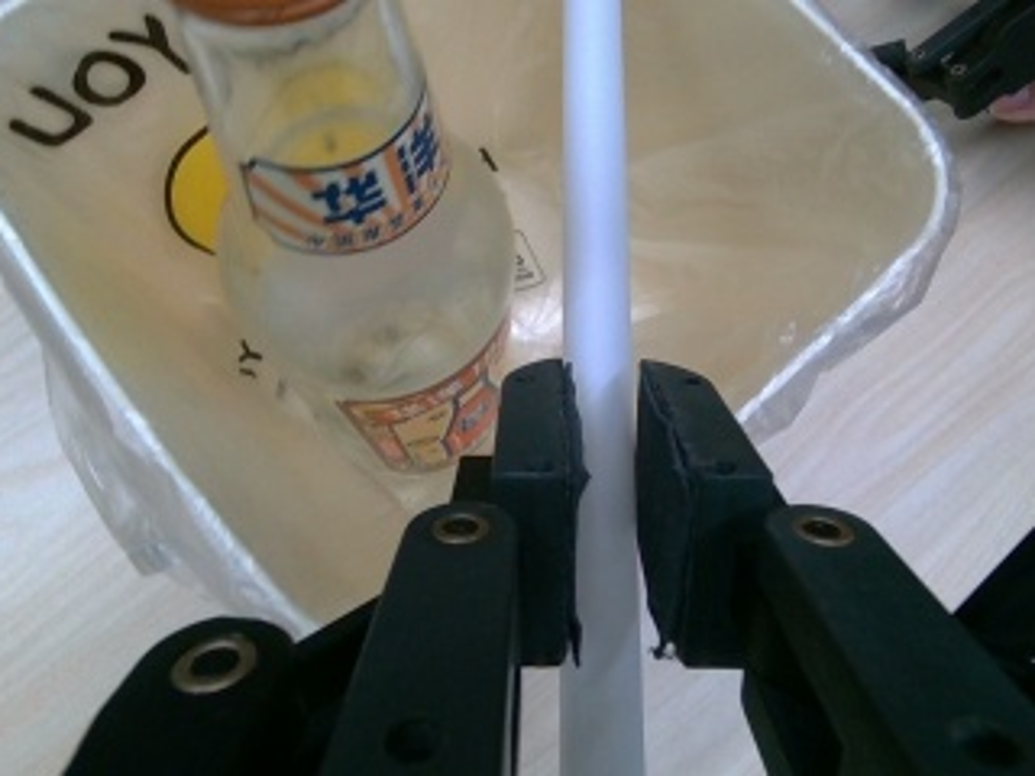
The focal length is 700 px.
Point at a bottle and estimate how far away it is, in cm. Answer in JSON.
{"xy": [363, 250], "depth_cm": 11.4}
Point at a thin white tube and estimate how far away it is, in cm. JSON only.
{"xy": [603, 687], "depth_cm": 9.5}
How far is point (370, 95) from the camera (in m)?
0.093
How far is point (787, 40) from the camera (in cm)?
15.7
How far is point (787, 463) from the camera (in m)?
0.269
